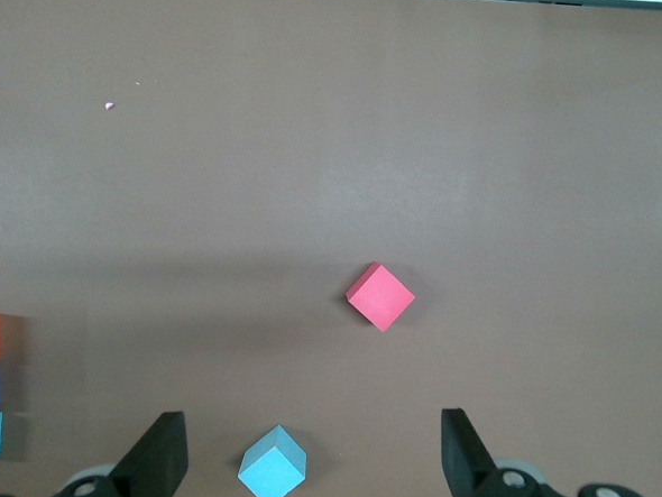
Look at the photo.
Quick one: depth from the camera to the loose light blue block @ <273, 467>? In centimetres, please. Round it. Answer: 53 centimetres
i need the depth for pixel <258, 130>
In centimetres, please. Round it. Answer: 57 centimetres
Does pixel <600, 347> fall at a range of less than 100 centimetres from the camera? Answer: Yep
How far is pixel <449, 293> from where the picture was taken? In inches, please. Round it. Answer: 23 inches
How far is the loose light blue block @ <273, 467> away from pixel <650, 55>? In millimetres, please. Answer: 736 millimetres
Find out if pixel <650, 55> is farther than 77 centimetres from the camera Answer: Nope
